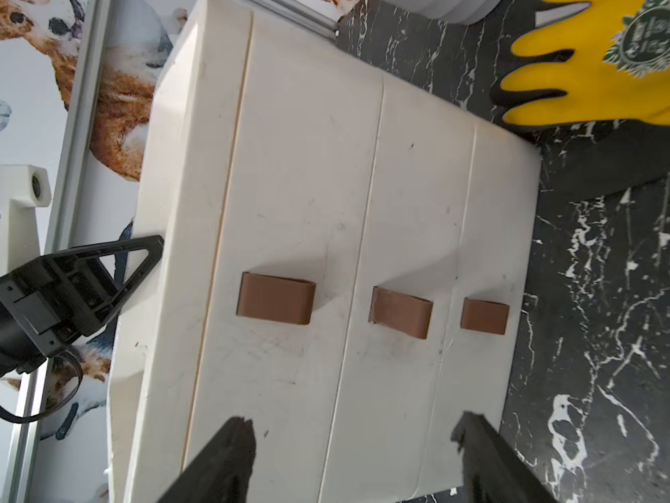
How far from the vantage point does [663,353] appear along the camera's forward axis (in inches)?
7.16

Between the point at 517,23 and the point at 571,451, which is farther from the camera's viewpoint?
the point at 517,23

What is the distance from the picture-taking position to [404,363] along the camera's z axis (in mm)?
224

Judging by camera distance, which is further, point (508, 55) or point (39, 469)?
point (39, 469)

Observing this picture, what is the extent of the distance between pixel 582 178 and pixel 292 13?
68.0 centimetres

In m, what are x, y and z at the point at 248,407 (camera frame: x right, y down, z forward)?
(-0.045, 0.076, 0.185)

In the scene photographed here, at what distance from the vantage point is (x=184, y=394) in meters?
0.17

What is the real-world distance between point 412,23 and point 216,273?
1.461 ft

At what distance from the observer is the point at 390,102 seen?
7.74 inches

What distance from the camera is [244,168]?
16.9cm

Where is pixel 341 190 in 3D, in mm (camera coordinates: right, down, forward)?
(4, -32, 191)

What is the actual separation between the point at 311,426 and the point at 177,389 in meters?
0.08

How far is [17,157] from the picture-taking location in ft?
1.93

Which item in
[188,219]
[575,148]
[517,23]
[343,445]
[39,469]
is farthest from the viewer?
[39,469]

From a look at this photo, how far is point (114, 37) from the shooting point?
60.6 cm

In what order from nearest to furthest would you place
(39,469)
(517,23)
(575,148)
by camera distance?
(575,148), (517,23), (39,469)

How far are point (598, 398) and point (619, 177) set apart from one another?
132 mm

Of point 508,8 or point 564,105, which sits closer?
point 564,105

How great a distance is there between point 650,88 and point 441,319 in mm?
176

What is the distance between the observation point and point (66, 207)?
0.60m

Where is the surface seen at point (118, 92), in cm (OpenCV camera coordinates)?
(-37.9, -26.3, 61.8)

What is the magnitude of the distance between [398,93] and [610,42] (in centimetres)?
14.0

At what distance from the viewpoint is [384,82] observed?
19.4 centimetres
